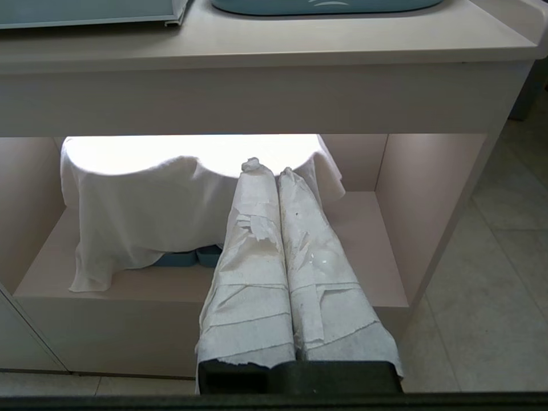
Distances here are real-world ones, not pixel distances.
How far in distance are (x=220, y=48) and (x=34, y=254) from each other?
69.6 centimetres

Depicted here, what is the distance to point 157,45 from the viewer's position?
41.8 cm

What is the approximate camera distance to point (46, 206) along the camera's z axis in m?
0.847

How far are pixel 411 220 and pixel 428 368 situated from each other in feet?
1.967

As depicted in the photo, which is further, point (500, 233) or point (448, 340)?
point (500, 233)

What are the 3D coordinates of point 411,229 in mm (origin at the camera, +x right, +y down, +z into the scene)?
(262, 45, 733)

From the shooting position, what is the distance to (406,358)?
1113mm

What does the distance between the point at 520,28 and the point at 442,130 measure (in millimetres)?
127

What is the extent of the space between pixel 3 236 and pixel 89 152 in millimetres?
260

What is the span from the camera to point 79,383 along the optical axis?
3.277 ft

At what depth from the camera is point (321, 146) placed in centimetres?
71.7

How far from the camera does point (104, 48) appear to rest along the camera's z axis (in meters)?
0.412

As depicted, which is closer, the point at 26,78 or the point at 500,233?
the point at 26,78

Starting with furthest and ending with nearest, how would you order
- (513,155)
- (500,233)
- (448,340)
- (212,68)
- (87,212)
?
(513,155)
(500,233)
(448,340)
(87,212)
(212,68)

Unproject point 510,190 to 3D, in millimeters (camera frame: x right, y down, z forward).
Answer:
(978, -64, 1613)

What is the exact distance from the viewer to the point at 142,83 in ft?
1.369

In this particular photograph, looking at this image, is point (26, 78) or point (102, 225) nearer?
point (26, 78)

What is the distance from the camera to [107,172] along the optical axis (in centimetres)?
65.5

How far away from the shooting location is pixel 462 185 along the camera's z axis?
0.541 metres

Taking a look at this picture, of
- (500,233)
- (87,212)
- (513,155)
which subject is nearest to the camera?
(87,212)

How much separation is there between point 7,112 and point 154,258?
0.409 metres

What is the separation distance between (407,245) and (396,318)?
0.156 metres

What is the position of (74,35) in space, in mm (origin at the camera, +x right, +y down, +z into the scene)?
(-252, -215, 444)
